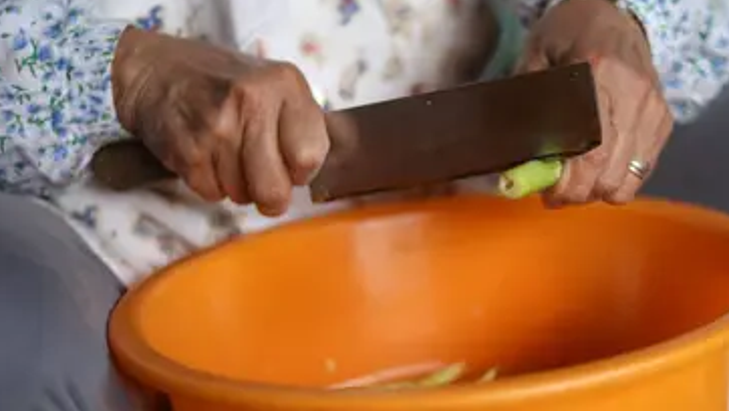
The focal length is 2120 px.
> Need to know how long the cleaver located at <425, 135> is before moving on.
a: 0.1 m
b: 0.3 m
c: 0.2 m
d: 0.5 m
b
> What is the depth value of the cleaver located at <425, 135>?
a: 2.5 m
b: 1.2 m
b
